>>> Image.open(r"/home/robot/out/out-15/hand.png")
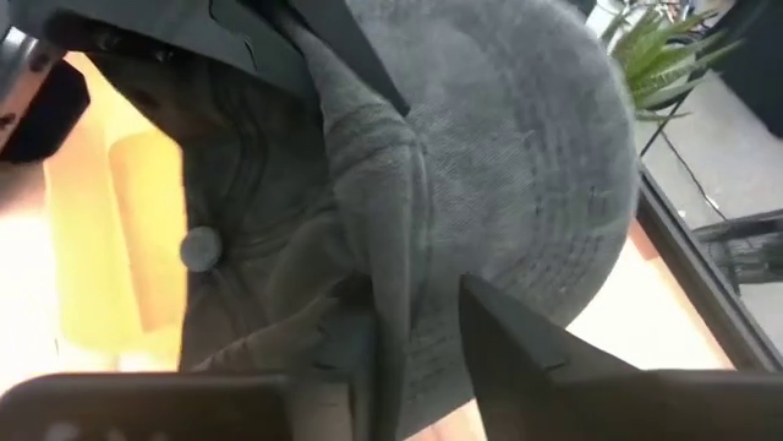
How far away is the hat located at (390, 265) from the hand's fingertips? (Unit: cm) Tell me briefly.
2.5 centimetres away.
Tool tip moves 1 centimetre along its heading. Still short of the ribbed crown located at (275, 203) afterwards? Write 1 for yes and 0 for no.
1
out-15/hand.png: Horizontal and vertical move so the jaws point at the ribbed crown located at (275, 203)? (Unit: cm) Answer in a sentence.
Shift it 4.6 centimetres to the left and 1.8 centimetres up.
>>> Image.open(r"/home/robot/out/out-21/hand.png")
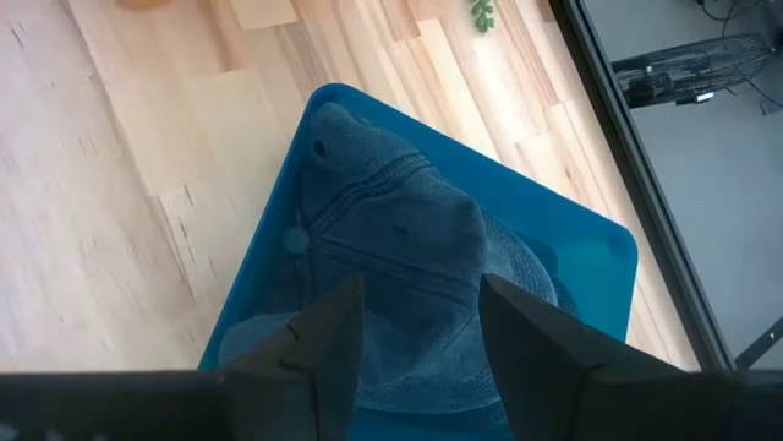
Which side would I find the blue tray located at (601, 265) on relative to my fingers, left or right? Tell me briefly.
Should be right.
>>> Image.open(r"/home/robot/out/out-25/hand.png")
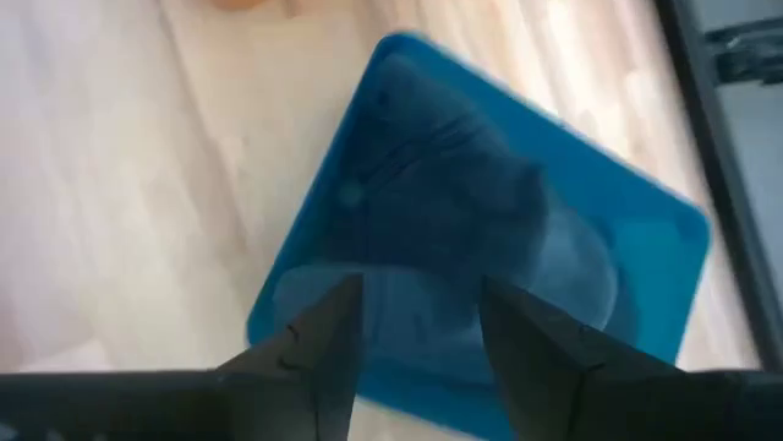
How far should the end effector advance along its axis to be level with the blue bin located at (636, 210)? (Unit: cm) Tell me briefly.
16.7 centimetres along the approach axis.
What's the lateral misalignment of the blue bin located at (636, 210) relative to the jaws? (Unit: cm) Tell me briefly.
Should be 16.3 centimetres to the right.
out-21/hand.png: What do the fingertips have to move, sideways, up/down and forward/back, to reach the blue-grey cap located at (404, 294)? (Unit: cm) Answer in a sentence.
Travel 0.2 centimetres to the left, 6.0 centimetres down and 9.8 centimetres forward.
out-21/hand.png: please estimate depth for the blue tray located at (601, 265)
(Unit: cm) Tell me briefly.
About 30.2 centimetres.
